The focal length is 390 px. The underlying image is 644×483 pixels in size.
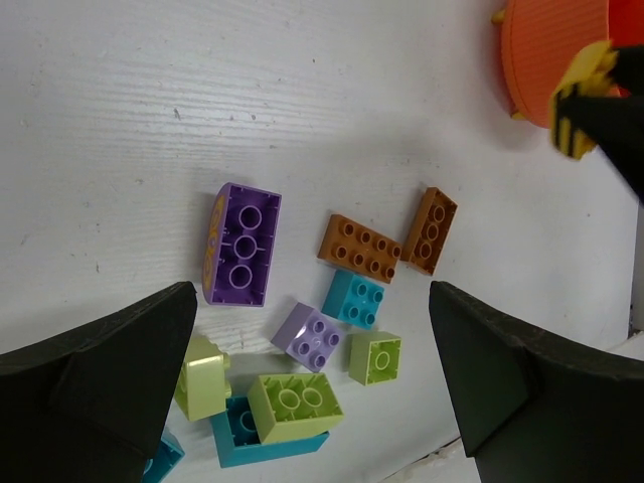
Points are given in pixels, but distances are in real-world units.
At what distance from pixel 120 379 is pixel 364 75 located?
0.245 meters

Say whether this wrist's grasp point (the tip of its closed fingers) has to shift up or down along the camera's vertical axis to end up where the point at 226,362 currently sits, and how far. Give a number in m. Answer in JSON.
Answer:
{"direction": "down", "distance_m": 0.044}

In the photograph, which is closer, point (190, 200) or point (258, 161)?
point (190, 200)

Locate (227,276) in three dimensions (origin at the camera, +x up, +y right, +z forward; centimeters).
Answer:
(-1.5, -5.1, 20.7)

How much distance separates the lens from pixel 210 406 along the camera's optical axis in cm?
19.9

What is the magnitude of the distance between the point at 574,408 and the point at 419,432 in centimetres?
31.2

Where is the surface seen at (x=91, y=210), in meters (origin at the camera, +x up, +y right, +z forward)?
(0.017, -0.112, 0.186)

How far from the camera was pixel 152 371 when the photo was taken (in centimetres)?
11.5

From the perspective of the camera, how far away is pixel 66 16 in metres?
0.174

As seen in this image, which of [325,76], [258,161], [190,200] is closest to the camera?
[190,200]

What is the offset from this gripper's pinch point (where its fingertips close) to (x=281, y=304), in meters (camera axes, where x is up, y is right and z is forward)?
(-0.020, -0.022, 0.102)

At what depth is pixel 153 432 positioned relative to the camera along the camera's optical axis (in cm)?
11.6

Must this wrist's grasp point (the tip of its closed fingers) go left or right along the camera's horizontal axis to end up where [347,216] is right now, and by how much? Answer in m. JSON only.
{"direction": "right", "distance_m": 0.022}

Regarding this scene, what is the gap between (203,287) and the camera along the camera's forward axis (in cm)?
20.9

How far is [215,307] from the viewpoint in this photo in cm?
22.6

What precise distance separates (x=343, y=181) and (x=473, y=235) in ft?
0.515

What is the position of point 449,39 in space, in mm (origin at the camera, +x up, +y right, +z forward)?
(169, 101, 318)

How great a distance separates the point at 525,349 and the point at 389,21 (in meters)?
0.271

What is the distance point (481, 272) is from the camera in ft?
1.225

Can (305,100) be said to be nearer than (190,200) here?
No

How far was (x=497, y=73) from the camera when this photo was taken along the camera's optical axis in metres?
0.359

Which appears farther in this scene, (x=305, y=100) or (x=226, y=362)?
(x=305, y=100)

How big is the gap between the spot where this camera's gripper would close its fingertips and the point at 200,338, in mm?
101

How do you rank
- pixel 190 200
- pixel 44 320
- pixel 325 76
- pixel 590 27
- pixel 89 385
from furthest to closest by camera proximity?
pixel 590 27
pixel 325 76
pixel 190 200
pixel 44 320
pixel 89 385

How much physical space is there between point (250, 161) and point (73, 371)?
6.65 inches

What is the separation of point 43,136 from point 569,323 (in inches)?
22.00

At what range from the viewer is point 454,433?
1.225ft
